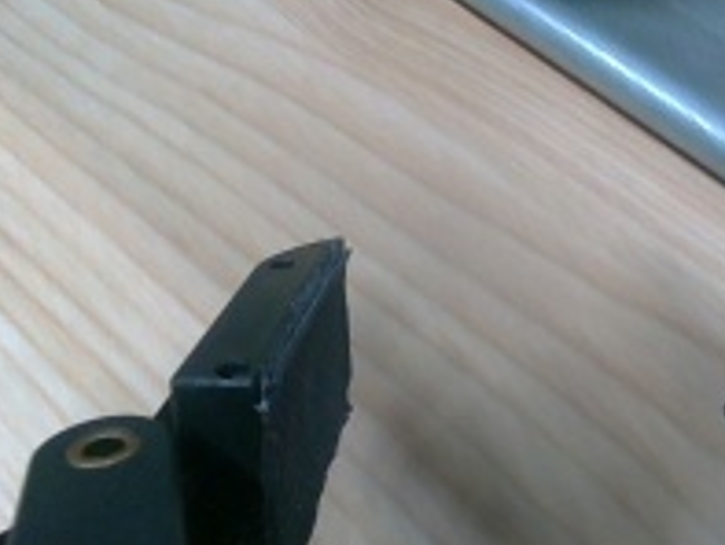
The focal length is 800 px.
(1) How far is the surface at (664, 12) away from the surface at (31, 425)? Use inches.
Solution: 5.5 in
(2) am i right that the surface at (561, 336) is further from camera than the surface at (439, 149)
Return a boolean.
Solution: false
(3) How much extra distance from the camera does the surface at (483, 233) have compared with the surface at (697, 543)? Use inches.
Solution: 1.1 in
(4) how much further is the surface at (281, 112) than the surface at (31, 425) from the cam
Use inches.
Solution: 1.1 in
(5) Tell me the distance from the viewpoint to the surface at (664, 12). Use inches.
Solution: 6.2 in
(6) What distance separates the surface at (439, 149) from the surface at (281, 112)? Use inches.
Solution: 1.2 in
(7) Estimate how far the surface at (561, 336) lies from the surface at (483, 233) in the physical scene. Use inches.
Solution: 0.9 in
